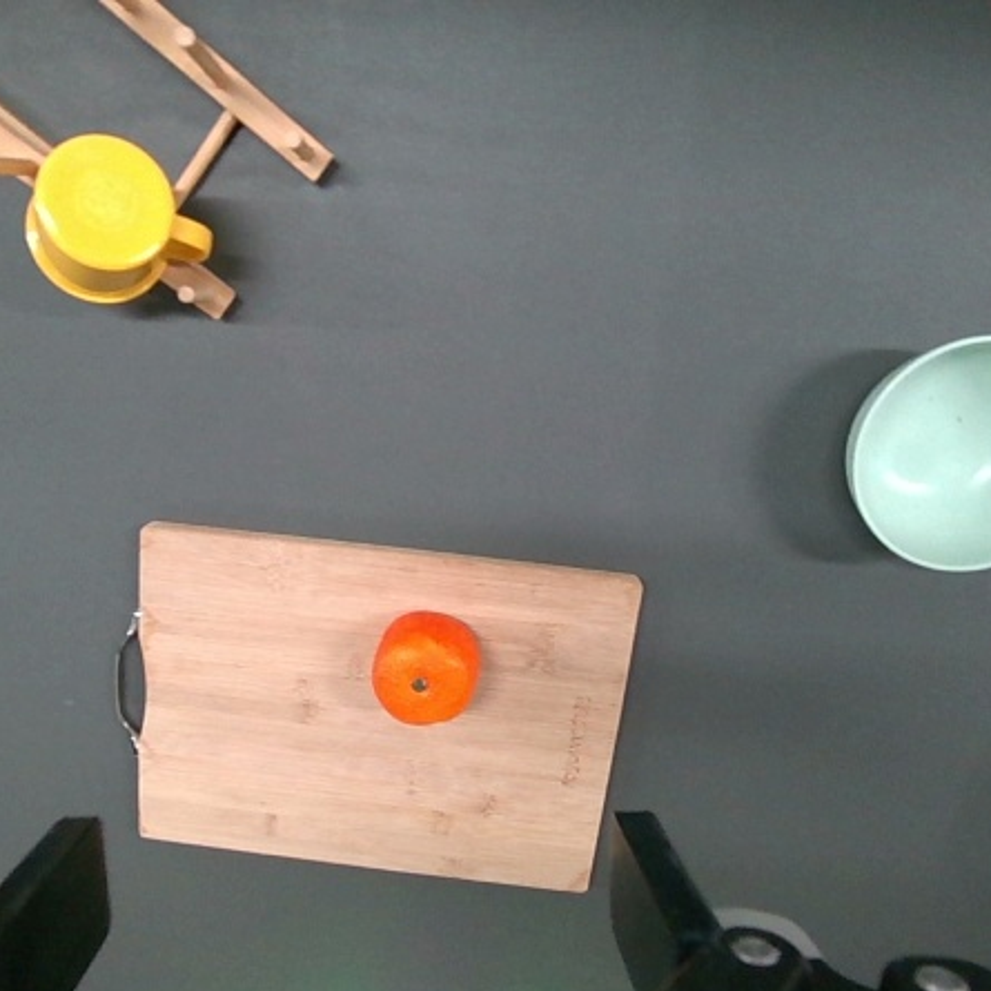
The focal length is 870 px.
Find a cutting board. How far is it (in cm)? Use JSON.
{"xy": [272, 751], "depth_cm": 60.7}
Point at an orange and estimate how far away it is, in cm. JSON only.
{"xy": [426, 658], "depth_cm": 52.2}
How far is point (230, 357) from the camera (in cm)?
54.8
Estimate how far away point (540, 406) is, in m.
0.543
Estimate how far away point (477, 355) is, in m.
0.538
